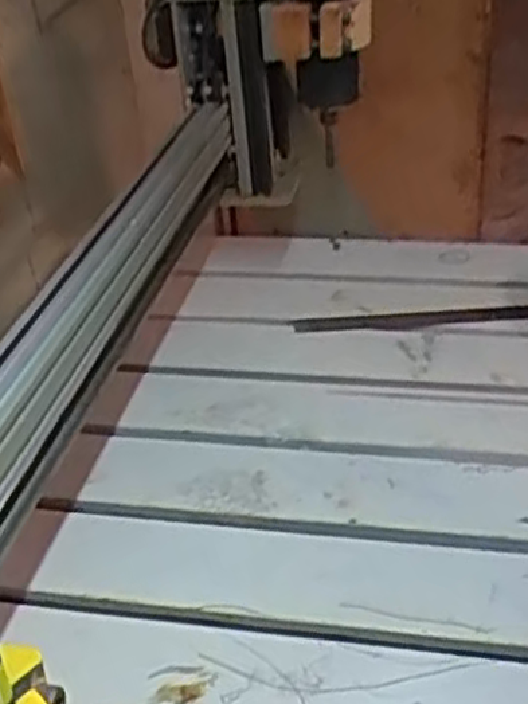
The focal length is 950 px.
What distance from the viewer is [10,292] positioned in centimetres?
120.9

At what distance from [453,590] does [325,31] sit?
1.692 feet

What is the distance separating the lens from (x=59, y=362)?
0.607 metres

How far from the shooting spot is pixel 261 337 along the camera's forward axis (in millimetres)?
980

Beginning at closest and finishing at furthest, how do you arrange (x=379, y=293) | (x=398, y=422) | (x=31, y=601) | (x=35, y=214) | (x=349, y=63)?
(x=31, y=601)
(x=398, y=422)
(x=349, y=63)
(x=379, y=293)
(x=35, y=214)

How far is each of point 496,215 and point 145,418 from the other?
5.411 feet

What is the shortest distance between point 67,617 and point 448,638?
27.0 cm

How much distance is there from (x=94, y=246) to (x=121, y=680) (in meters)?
0.305

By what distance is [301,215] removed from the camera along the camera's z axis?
43.79 inches

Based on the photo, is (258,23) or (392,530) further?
(258,23)

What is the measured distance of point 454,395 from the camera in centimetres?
86.6

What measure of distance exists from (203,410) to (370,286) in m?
0.282

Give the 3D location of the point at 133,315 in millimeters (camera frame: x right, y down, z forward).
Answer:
(-101, -29, 736)

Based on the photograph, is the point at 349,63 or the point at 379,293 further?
the point at 379,293

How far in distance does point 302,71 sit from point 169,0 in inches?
5.64

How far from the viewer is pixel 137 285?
73.5cm

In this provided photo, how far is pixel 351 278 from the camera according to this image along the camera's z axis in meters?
1.072

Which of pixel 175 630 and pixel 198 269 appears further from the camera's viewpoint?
pixel 198 269

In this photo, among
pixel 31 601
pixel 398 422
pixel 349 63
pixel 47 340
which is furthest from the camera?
pixel 349 63

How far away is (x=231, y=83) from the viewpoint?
36.82 inches

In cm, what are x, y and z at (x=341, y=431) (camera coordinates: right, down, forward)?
(6.9, 7.0, 83.1)

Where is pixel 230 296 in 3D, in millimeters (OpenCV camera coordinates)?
(-37, -62, 1057)

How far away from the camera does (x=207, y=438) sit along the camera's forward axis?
84.5 centimetres
